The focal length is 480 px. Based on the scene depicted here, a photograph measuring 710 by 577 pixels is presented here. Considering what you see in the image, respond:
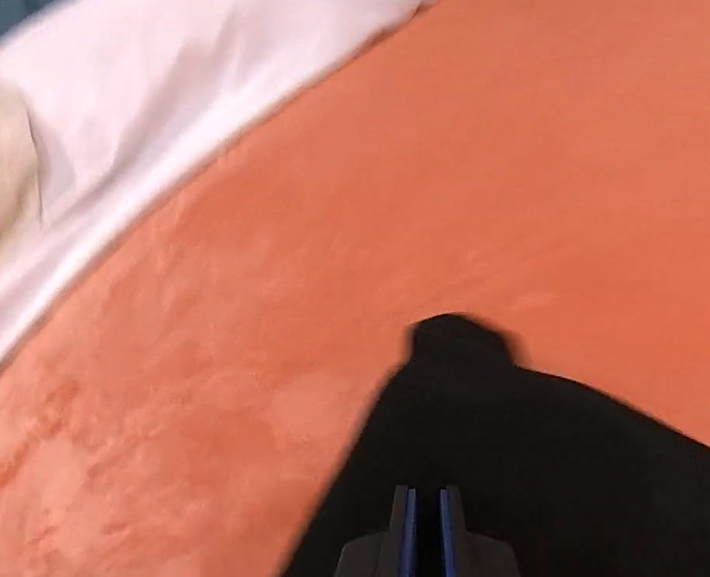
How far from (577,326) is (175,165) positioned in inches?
23.91

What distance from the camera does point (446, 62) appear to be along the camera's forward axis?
25.34 inches

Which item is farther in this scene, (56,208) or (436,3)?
(436,3)

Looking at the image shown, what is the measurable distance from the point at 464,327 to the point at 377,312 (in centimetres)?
6.2

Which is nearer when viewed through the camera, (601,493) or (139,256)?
(601,493)

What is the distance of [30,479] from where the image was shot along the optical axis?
312mm

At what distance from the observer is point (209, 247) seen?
45.0 centimetres

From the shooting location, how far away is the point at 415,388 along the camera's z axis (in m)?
0.22

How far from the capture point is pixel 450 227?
34.2 cm

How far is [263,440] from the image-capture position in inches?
10.14

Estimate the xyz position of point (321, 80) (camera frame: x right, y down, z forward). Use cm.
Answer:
(-6.5, -35.1, 76.0)

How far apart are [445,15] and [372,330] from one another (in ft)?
2.97

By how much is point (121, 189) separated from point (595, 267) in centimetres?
62.6

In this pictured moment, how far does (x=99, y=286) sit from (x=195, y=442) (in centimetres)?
31.4

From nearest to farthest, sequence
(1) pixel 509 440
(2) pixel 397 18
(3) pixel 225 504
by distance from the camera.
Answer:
(1) pixel 509 440 < (3) pixel 225 504 < (2) pixel 397 18

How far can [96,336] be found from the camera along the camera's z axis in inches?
16.61

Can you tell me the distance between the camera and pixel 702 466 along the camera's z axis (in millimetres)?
144

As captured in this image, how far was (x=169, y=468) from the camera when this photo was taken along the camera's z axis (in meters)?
0.27

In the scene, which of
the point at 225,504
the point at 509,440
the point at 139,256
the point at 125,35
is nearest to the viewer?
the point at 509,440

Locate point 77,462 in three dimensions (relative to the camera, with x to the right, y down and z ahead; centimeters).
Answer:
(-21.5, 11.8, 30.3)

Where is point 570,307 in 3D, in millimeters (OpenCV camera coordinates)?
(120, 8, 253)

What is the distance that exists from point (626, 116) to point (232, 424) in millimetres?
436

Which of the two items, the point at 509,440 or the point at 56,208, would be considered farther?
the point at 56,208
